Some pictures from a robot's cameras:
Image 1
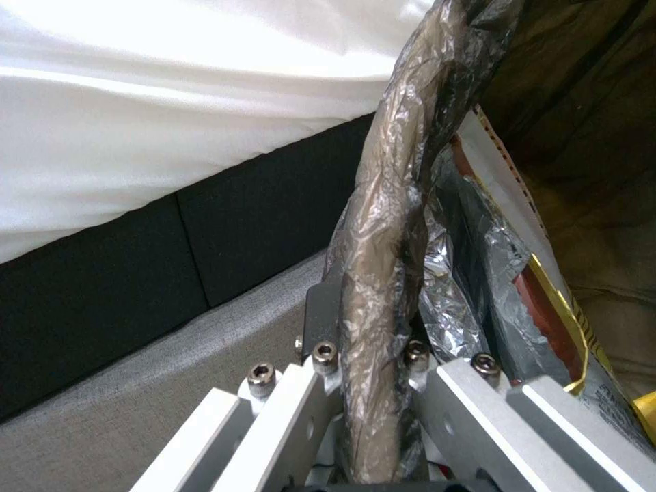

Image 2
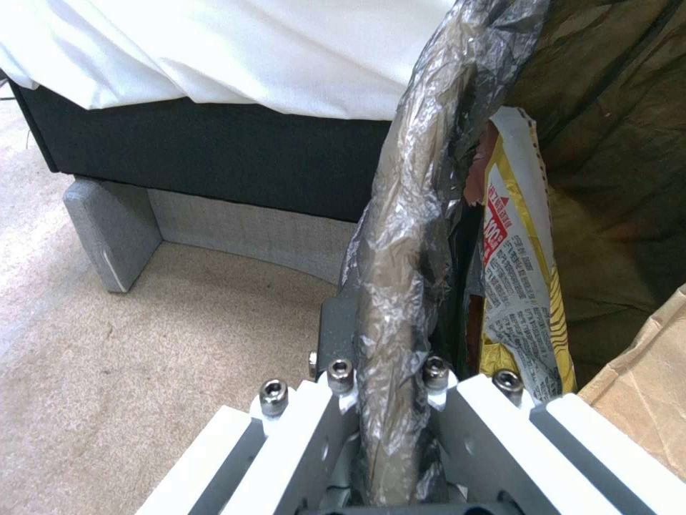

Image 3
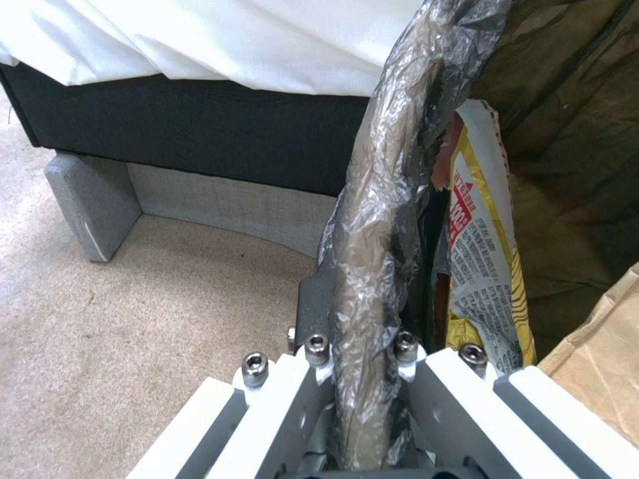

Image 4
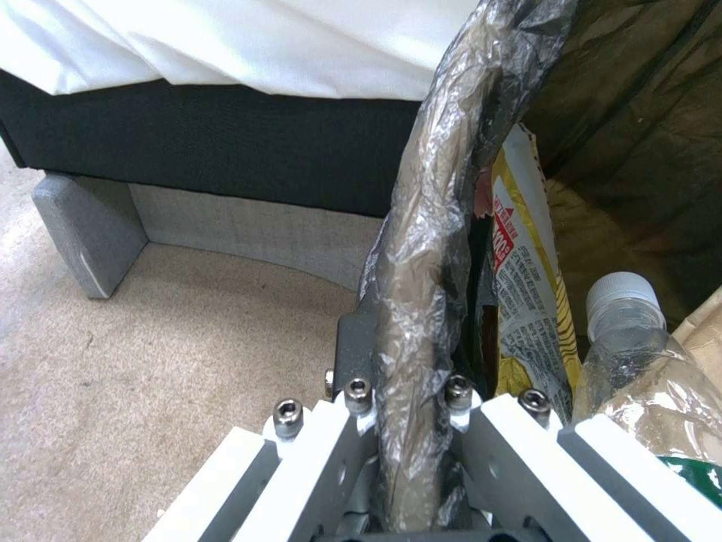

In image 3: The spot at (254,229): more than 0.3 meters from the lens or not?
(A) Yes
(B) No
(A)
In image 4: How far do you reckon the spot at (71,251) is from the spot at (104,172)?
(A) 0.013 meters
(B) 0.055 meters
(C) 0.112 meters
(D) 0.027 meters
(C)
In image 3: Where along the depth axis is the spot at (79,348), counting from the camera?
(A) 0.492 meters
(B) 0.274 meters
(A)
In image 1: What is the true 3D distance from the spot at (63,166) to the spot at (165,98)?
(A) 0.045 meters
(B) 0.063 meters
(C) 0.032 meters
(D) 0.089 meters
(D)
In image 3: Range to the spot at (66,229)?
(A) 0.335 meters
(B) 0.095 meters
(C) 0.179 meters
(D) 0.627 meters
(D)
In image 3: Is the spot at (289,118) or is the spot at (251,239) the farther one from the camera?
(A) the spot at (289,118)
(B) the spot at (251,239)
(B)
